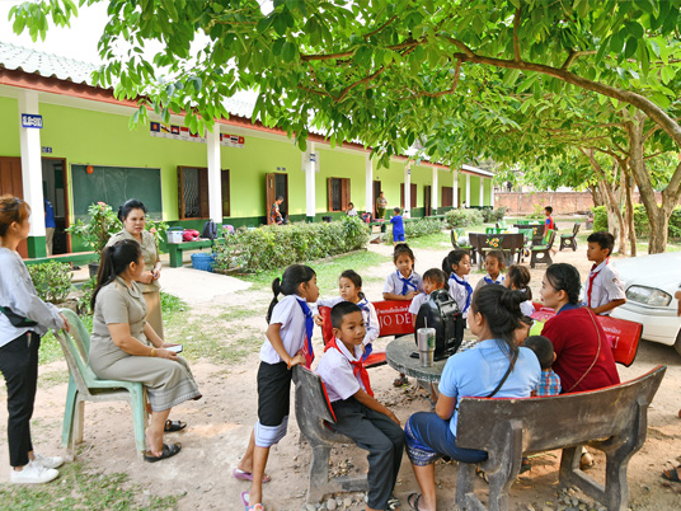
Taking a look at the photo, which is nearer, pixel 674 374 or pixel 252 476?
pixel 252 476

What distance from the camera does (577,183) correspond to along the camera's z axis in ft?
69.3

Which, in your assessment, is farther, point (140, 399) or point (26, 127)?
point (26, 127)

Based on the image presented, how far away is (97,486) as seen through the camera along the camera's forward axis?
3007mm

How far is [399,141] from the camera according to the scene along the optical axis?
4845mm

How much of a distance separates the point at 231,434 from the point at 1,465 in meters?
1.51

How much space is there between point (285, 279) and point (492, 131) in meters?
4.58

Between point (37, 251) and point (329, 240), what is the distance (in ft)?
24.2

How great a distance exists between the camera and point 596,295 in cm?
450

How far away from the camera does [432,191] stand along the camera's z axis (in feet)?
90.9

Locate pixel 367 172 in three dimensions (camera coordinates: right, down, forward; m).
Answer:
(1.02, -3.12, 18.63)

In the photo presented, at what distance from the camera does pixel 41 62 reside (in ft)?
27.9

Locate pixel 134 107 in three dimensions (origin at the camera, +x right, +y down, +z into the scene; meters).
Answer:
(-4.23, -3.03, 10.03)

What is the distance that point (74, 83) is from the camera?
7860 millimetres

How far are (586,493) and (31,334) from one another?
341cm

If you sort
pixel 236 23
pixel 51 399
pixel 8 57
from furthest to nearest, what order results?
pixel 8 57 > pixel 51 399 > pixel 236 23

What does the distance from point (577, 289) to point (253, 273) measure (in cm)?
846

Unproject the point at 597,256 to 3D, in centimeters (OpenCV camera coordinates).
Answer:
(225, 1, 440)

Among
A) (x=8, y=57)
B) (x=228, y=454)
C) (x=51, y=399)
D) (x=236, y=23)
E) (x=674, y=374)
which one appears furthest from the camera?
(x=8, y=57)

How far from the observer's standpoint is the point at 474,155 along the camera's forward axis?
7.93m

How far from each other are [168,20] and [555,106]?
16.4ft

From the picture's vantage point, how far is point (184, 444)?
356cm
